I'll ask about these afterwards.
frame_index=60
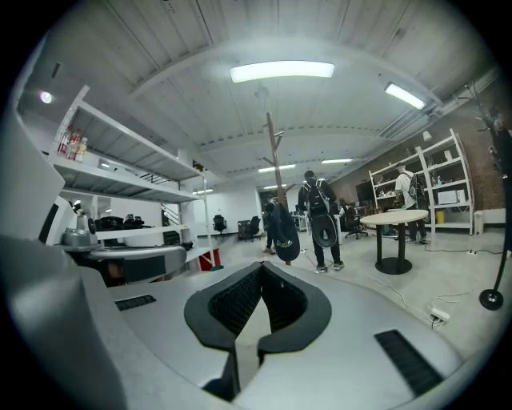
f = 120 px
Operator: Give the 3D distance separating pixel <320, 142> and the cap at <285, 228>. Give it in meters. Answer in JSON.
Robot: {"result_m": 3.41}
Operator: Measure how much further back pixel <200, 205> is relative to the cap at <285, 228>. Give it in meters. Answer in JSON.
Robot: {"result_m": 4.63}
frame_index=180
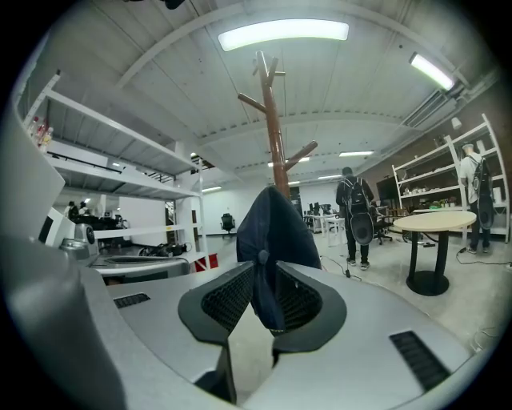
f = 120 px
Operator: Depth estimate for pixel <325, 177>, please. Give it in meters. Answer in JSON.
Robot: {"result_m": 4.09}
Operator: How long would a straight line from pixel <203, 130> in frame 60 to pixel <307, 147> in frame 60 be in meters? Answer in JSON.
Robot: {"result_m": 2.79}
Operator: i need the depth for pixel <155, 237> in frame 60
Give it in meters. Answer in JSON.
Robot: {"result_m": 2.97}
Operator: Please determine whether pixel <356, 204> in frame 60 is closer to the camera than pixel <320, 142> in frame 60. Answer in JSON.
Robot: {"result": false}
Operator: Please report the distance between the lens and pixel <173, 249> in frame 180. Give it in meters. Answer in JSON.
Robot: {"result_m": 1.29}
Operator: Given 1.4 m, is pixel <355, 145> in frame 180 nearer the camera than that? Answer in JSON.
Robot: {"result": false}
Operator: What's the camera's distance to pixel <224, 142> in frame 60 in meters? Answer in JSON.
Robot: {"result_m": 2.57}
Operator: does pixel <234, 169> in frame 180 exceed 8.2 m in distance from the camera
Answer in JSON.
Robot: {"result": false}
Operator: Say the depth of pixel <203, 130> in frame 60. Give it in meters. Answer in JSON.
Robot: {"result_m": 2.12}
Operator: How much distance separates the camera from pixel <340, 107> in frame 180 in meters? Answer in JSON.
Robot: {"result_m": 1.67}
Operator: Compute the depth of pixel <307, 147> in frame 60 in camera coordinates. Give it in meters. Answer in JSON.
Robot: {"result_m": 3.26}
